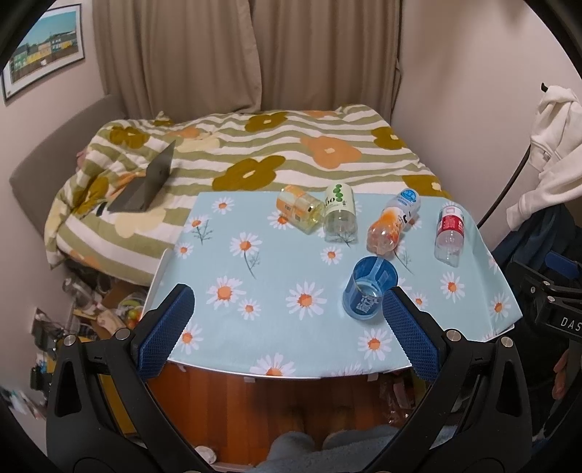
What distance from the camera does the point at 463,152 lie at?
0.766 m

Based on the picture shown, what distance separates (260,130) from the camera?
46.41 inches

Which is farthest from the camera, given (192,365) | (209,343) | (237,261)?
(237,261)

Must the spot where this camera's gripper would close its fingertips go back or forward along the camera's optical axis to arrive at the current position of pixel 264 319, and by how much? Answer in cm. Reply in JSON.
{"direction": "forward", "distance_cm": 19.0}

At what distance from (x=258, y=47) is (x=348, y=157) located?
95.8 cm

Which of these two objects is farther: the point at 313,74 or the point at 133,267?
the point at 313,74

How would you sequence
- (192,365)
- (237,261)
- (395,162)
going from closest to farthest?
(192,365), (237,261), (395,162)

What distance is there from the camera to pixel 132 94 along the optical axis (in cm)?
117.6

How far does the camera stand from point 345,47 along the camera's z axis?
1169mm

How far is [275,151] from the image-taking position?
3.147ft

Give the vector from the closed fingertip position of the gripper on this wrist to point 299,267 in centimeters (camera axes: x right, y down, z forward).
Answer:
(1.7, 4.2, 25.7)

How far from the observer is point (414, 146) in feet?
3.949

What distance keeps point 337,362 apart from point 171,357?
24.9 cm

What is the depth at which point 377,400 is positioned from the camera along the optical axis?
72.0 cm

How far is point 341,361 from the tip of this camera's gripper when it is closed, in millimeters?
226

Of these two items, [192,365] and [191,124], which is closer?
[192,365]

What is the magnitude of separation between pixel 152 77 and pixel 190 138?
75.5cm

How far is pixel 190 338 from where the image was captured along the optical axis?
11.42 inches

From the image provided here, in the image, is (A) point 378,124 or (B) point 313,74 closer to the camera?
(A) point 378,124

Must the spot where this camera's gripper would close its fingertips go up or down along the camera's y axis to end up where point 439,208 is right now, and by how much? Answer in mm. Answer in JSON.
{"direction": "up", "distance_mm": 72}

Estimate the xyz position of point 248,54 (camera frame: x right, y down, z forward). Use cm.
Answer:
(-24.6, -102.8, 106.9)

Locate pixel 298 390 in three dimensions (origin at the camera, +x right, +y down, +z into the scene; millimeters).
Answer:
(40, 739, 784)

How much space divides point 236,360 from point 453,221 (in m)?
0.478

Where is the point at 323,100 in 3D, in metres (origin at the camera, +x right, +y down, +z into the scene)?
(0.251, -0.899, 1.463)

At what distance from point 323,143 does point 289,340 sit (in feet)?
3.127

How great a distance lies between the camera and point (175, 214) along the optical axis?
0.748 meters

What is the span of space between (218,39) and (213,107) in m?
0.513
